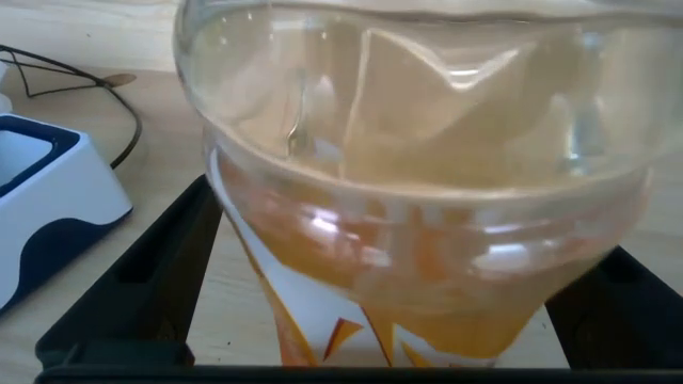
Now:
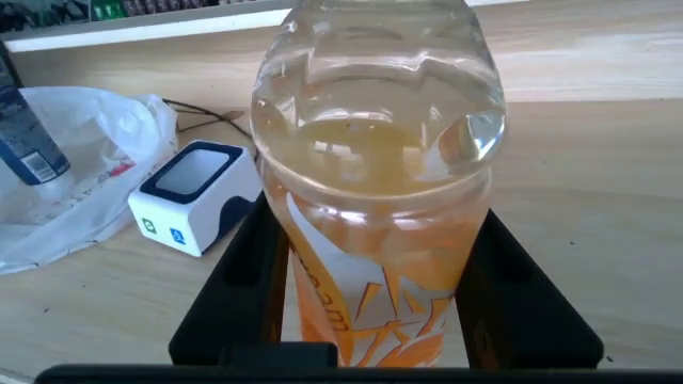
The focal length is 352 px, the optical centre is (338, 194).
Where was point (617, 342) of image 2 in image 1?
out of view
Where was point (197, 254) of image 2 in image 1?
out of view
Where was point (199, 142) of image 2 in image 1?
[10, 117]
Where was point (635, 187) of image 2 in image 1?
[660, 224]
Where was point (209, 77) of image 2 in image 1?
[83, 22]
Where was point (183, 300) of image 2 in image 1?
out of view
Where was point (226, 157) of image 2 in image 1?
[48, 147]
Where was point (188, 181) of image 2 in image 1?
out of view
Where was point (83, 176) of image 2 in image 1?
out of view
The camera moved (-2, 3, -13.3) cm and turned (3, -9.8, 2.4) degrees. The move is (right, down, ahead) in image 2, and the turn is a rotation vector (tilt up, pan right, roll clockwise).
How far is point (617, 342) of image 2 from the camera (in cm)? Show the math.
Match in image 1: out of view, so can't triangulate
Depth ≈ 23.2 cm
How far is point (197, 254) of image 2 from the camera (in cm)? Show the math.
Match in image 1: out of view, so can't triangulate
Depth ≈ 34.7 cm
